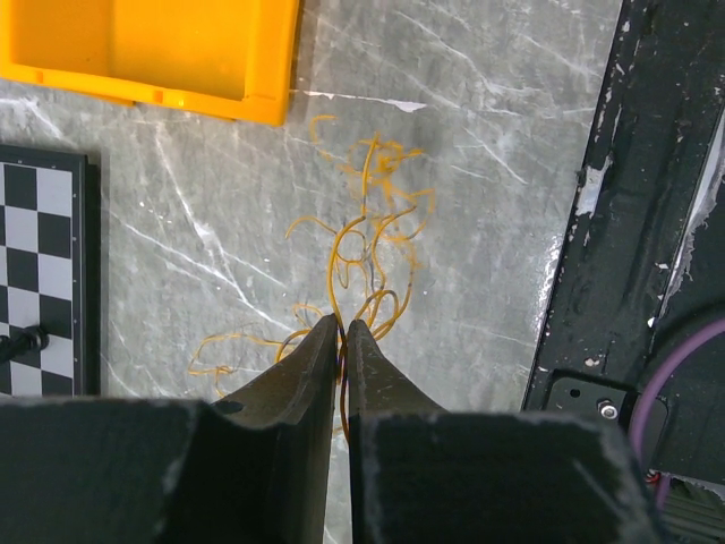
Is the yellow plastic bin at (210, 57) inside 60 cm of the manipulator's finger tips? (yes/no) yes
